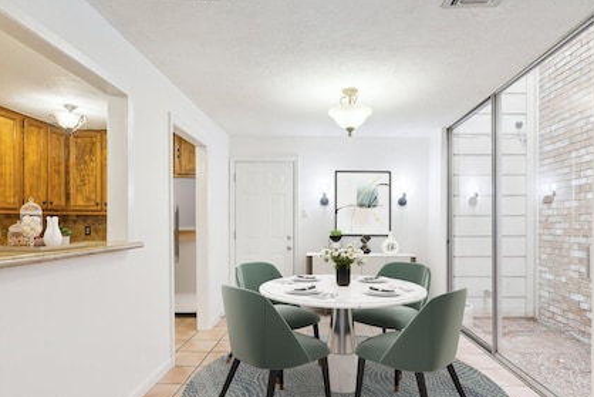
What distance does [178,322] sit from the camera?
4.32m

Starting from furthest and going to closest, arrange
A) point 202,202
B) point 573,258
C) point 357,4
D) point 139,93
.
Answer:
point 202,202, point 573,258, point 139,93, point 357,4

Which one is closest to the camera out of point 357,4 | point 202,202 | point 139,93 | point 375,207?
point 357,4

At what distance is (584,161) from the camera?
3115 mm

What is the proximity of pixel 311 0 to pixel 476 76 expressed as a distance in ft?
5.26

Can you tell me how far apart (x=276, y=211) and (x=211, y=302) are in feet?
4.85

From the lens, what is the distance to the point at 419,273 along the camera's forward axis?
3131 millimetres

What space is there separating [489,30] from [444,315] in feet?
5.45

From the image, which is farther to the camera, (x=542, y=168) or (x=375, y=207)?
(x=375, y=207)

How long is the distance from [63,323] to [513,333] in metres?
3.62

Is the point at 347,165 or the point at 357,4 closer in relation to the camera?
the point at 357,4

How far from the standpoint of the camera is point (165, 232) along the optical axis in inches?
118

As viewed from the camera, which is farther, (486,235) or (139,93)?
(486,235)

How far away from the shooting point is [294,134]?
5.04 meters

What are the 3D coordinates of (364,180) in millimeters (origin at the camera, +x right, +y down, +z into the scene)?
(911, -226, 5088)

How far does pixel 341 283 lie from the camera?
2.73m

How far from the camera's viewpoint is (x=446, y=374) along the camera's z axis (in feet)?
8.73

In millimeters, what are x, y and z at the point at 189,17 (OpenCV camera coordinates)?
(-578, -974, 2226)

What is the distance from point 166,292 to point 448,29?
2643mm

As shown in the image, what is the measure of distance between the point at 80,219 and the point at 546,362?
5.12 metres

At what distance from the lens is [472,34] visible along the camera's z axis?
2.32 metres

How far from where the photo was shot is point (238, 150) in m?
5.13

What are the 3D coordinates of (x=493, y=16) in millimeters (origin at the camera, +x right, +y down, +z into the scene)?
(1077, -979, 2122)
